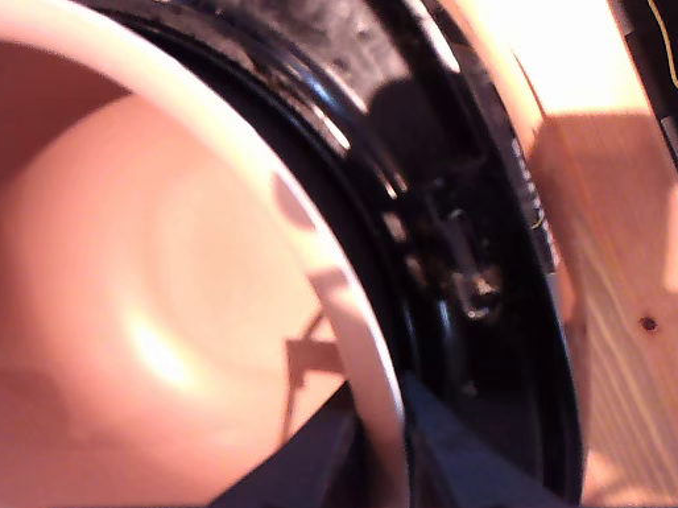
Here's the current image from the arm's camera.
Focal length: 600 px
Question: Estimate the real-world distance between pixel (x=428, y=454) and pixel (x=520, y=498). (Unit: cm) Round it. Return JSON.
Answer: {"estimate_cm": 2}

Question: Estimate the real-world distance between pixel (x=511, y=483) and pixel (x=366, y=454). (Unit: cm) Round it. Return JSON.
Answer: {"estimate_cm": 3}

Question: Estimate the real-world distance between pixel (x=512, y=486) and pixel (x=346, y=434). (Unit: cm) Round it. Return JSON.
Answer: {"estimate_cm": 3}

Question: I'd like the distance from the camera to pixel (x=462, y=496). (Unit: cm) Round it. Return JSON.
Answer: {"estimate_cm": 8}

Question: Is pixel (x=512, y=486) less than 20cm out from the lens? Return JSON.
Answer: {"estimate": true}

